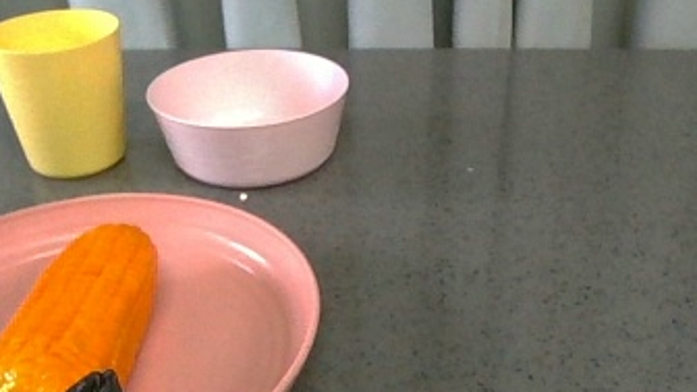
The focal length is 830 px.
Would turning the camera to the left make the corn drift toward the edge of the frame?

No

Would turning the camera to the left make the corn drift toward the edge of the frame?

No

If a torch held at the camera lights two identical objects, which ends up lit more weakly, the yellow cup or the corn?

The yellow cup

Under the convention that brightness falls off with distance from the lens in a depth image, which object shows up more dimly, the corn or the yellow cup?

The yellow cup

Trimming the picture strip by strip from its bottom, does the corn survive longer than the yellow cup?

No

